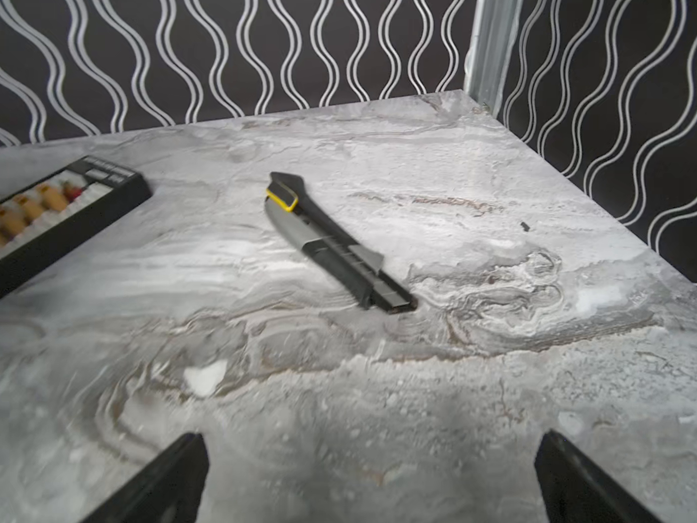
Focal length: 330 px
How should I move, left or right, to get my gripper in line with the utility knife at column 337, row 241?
Left.
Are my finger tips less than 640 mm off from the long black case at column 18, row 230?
Yes.
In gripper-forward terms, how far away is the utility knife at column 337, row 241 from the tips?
About 137 mm.
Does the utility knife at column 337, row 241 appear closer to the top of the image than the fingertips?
Yes.
